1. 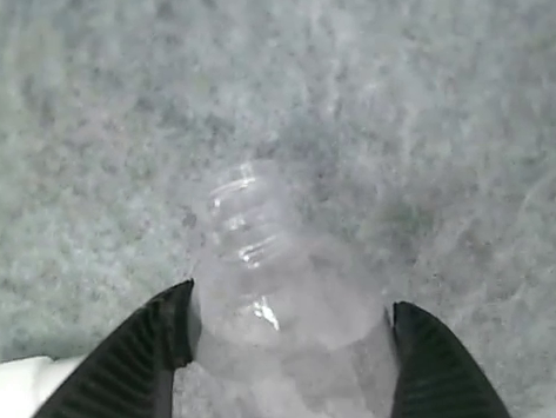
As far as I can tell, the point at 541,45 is 132 mm from the camera.
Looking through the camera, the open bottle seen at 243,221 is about 130 mm away.
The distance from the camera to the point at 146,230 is 134 mm.
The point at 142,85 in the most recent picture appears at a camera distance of 125 mm.
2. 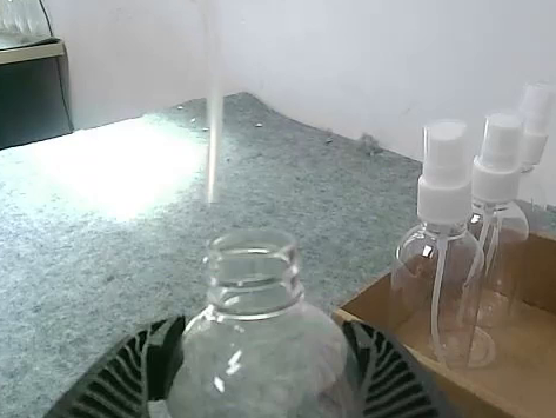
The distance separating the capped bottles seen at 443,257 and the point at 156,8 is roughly 744 mm.
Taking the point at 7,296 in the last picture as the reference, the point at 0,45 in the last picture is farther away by 785 mm.
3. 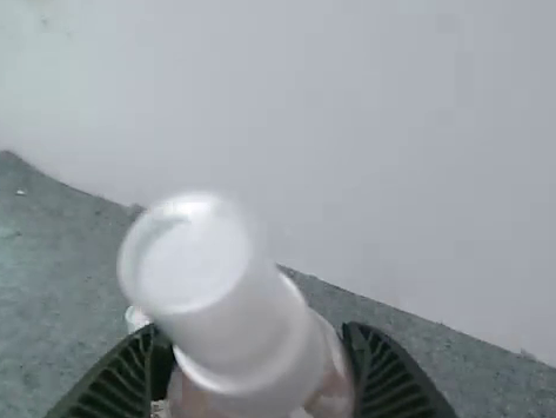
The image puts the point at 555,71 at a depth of 355 mm.
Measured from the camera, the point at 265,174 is 493 mm away.
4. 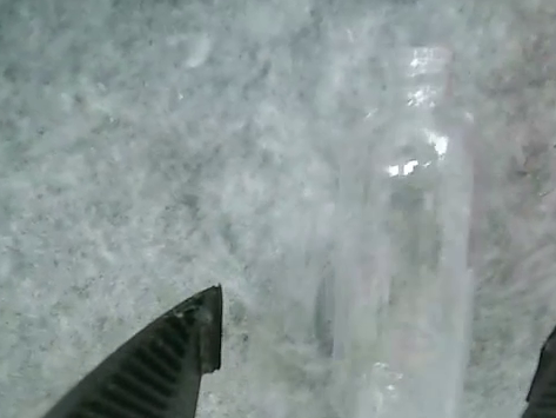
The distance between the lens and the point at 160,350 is 106 mm.
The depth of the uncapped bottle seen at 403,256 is 184 mm.
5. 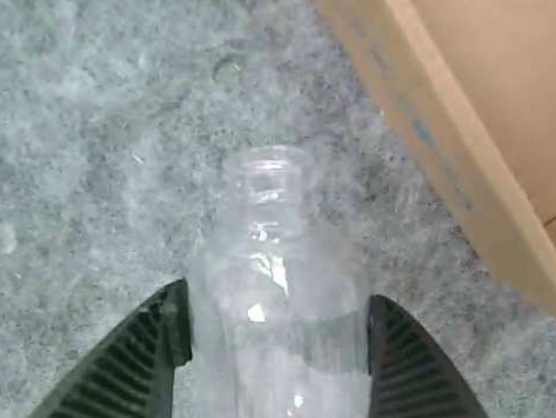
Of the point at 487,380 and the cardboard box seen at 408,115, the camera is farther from the point at 487,380.
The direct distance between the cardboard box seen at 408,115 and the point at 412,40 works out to 38 mm.
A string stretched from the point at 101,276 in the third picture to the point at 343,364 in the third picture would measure 403 mm.
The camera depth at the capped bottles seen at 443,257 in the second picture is 237 mm.
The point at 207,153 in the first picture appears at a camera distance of 130 mm.
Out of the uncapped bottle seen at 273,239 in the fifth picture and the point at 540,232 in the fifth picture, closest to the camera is the point at 540,232 in the fifth picture.
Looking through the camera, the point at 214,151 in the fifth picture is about 168 mm away.
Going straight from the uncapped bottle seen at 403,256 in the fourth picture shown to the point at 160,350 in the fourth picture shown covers 104 mm.
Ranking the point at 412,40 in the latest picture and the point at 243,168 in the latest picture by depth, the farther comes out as the point at 243,168 in the latest picture.
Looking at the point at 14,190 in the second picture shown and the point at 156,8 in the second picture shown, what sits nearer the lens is the point at 14,190 in the second picture shown.
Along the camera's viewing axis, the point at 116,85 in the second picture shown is 1037 mm out.
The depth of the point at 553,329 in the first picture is 152 mm.
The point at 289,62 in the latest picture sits 165 mm from the camera.
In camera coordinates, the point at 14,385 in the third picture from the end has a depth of 357 mm.
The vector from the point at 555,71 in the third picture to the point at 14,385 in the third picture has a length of 418 mm.
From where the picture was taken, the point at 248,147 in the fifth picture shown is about 170 mm away.
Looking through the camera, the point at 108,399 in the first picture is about 93 mm away.
